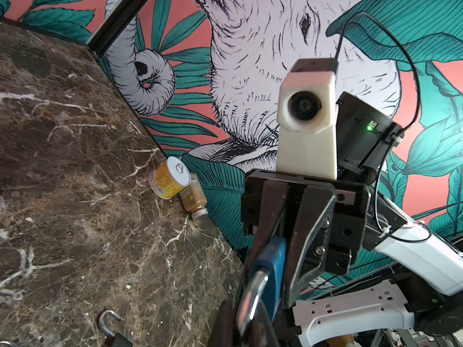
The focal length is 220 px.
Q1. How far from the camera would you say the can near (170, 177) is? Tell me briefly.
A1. The can near (170, 177) sits 49.0 cm from the camera.

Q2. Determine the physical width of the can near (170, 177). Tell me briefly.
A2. For the can near (170, 177), the width is 9.2 cm.

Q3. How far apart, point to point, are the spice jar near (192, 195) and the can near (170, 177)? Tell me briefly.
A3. The distance separating the spice jar near (192, 195) and the can near (170, 177) is roughly 8.4 cm.

